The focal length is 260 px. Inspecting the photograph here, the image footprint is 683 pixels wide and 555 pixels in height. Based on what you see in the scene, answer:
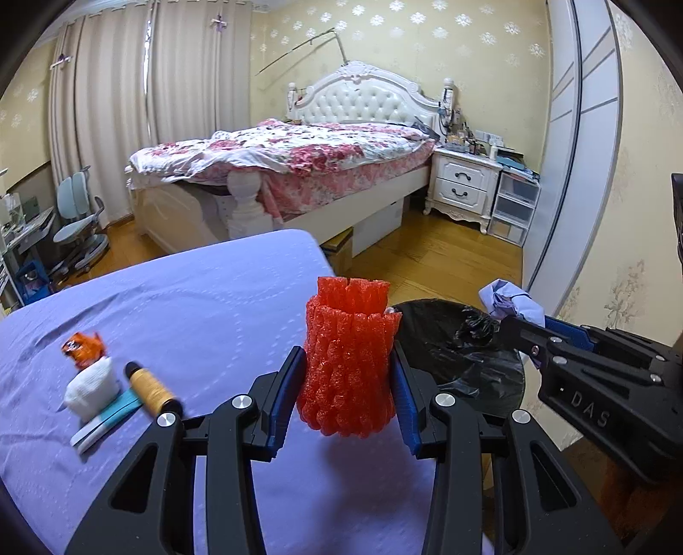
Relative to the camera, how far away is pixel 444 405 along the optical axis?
72 millimetres

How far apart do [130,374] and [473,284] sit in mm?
1433

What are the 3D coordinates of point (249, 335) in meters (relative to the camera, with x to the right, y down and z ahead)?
(-0.080, 0.042, 0.213)

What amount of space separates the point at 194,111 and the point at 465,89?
2.767m

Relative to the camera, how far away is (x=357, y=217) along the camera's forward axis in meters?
1.224

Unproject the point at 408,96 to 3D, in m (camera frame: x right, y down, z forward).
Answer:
(0.581, -1.701, 1.840)

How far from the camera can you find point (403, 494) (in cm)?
11.5

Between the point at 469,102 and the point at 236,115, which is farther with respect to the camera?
the point at 236,115

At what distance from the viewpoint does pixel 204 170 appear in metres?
0.623

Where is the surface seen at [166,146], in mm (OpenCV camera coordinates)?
(-1346, -1066, 1441)

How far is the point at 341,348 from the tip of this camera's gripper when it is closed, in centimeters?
2.8

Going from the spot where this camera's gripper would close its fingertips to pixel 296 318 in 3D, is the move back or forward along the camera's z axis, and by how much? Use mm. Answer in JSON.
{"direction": "forward", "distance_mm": 100}

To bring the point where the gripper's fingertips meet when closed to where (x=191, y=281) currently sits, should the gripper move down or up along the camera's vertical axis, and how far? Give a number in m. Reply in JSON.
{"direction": "up", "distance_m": 0.041}

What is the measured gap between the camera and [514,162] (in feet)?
4.898

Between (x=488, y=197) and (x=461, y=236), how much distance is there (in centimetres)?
37.9

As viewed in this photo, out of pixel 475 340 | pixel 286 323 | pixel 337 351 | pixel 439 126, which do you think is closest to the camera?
pixel 337 351

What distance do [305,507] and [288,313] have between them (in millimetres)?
165

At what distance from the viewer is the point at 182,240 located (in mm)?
1131

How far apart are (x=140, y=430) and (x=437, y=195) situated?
6.893ft

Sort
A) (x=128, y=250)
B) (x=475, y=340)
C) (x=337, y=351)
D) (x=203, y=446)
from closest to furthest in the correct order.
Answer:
(x=203, y=446) → (x=337, y=351) → (x=475, y=340) → (x=128, y=250)

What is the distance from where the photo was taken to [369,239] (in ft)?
4.833

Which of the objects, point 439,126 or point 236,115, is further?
point 236,115

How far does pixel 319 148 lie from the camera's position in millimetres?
850

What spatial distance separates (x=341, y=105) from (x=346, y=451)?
283.3 centimetres

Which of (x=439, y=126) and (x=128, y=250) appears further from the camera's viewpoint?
(x=439, y=126)

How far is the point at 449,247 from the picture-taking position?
1585 mm

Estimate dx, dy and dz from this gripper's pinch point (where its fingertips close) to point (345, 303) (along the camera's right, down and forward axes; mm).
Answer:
(1, -27, -15)
